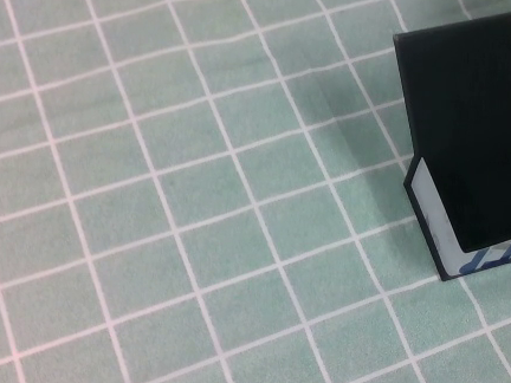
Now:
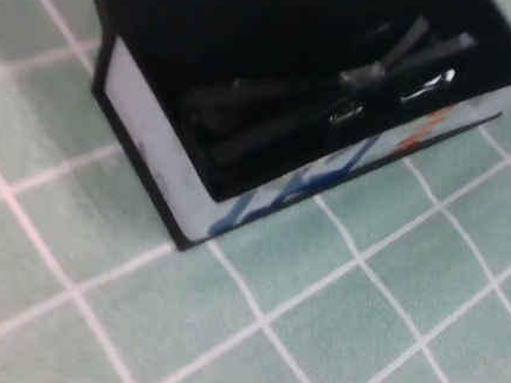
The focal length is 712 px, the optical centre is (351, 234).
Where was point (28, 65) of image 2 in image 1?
[373, 169]
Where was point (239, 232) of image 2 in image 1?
[479, 274]
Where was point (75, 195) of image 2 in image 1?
[389, 243]
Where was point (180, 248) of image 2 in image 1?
[442, 279]
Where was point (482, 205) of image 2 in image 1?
out of view
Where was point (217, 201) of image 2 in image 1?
[464, 251]
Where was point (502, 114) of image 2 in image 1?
out of view
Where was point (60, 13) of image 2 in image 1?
[392, 140]
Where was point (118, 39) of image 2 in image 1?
[422, 160]
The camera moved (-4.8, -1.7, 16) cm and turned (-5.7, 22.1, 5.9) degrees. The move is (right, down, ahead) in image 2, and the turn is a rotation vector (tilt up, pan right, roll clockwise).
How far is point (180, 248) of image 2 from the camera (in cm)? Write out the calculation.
Match in image 1: (442, 279)
Lens distortion: small
Corrected for the turn = (442, 279) rotated by (5.7, -22.1, -5.9) degrees = (164, 212)
Disparity in y = 212 − 248 = -36 px
Pixels from centre = 212 − 234 = -22 px
Depth = (focal length × move down − pixels from centre × move ahead) / disparity = (712 × (-1.7) − (-22) × 16) / (-36) = (-1210.4 − (-352)) / (-36) = -858.4 / (-36) = 23.8 cm
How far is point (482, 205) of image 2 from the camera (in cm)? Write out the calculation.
Match in image 1: out of view, so can't triangulate
Depth ≈ 31.1 cm
